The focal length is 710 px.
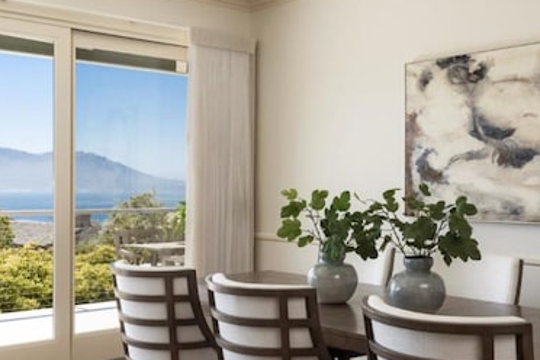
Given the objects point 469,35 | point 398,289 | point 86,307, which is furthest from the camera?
point 86,307

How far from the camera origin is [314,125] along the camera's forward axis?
5.03 meters

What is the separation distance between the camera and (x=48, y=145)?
4.70 metres

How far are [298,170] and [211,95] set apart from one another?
835 mm

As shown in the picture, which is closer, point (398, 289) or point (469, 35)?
point (398, 289)

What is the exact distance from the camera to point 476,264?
3.42 m

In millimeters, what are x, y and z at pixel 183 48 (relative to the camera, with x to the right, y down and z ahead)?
(-641, -978, 5352)

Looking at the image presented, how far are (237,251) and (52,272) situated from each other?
4.36ft

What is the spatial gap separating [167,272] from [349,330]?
798mm

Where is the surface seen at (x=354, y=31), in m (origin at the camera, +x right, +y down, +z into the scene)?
(0.57, -0.99, 4.74)

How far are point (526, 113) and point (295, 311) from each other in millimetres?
1973

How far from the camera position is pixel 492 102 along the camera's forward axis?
3.83m

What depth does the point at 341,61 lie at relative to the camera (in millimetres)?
4836

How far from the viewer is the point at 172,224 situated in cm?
528

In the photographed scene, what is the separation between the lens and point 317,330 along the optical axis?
240 cm

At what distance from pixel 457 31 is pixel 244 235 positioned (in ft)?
7.29

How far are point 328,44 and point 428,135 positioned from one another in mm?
1144

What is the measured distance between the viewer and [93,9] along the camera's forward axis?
472 centimetres

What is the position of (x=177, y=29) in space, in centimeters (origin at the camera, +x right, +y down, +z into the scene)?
(-67, -110, 528)

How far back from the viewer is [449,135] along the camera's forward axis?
4.06 meters

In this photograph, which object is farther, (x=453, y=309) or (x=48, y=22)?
(x=48, y=22)

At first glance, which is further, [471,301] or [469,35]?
[469,35]

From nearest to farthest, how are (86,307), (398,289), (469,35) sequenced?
(398,289) → (469,35) → (86,307)
